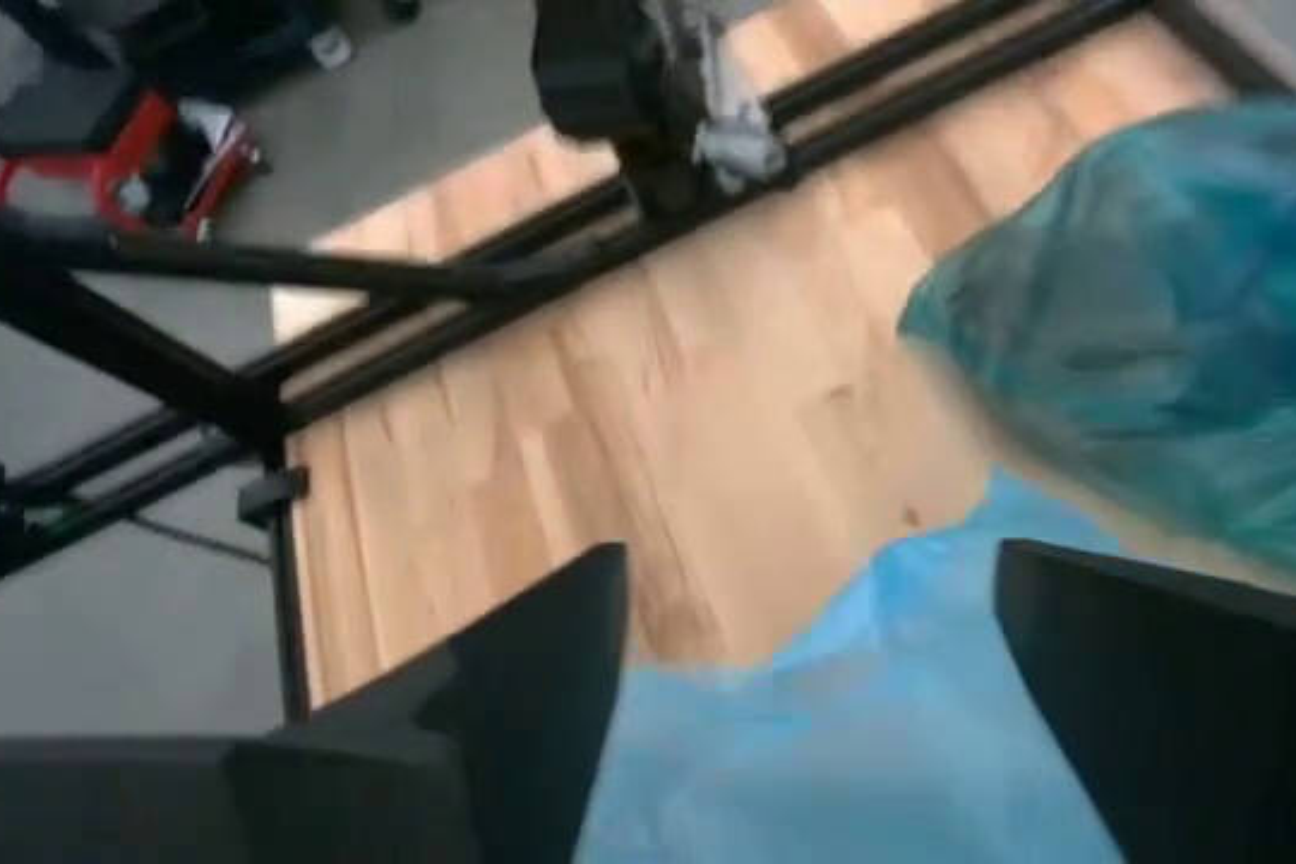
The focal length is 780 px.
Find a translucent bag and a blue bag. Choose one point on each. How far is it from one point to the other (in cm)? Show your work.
Translucent bag: at (1218, 322), depth ≈ 37.0 cm
Blue bag: at (865, 754), depth ≈ 40.9 cm
Gap in the image plane ≈ 27.6 cm
Depth gap = 40.9 - 37.0 = 3.9 cm
Total distance = sqrt(gap in the image plane^2 + depth gap^2) = sqrt(27.6^2 + 3.9^2) = 27.9 cm
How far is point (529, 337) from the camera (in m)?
0.581
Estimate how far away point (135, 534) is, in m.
1.670
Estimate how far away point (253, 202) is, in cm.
200.1
